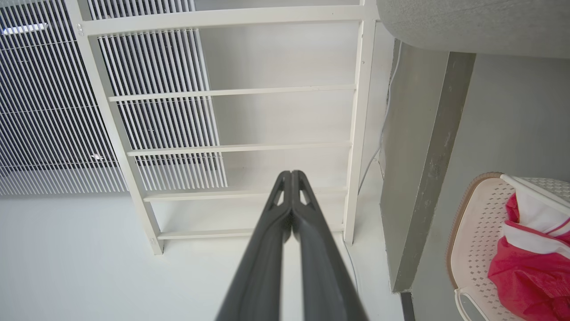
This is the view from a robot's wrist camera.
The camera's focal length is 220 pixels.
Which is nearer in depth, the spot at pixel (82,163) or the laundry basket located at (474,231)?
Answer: the laundry basket located at (474,231)
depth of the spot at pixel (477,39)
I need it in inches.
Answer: 8.2 in
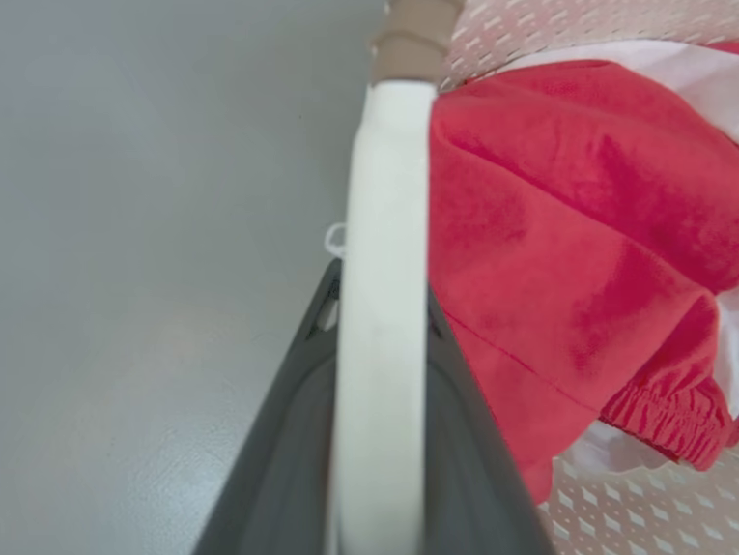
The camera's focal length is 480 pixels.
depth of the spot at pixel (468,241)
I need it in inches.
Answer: 4.9 in
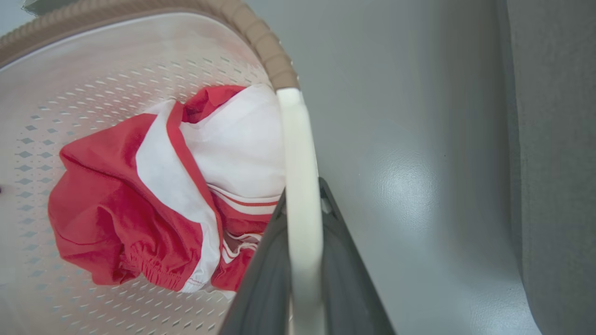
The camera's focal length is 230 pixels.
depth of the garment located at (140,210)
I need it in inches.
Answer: 7.8 in
